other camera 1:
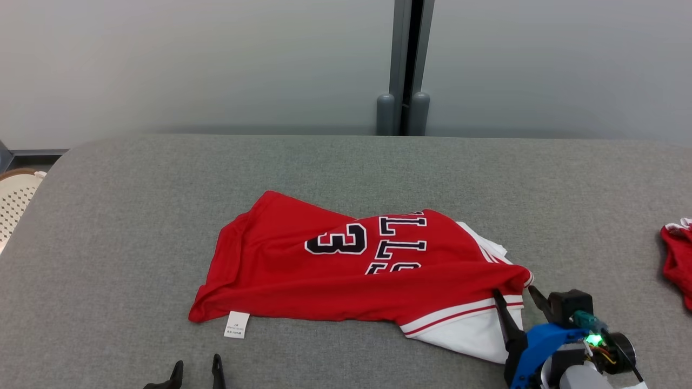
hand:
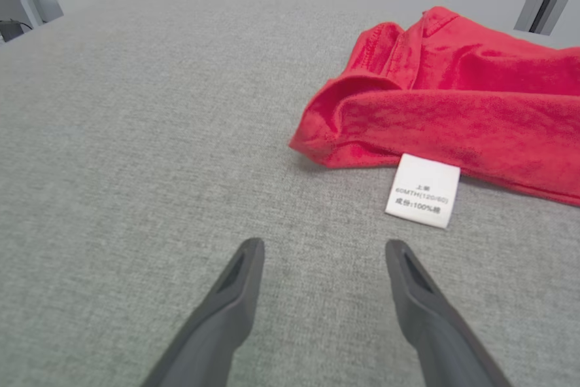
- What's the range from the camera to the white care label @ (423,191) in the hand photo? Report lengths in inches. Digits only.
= 5.4
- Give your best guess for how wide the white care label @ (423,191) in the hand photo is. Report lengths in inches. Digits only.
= 1.1
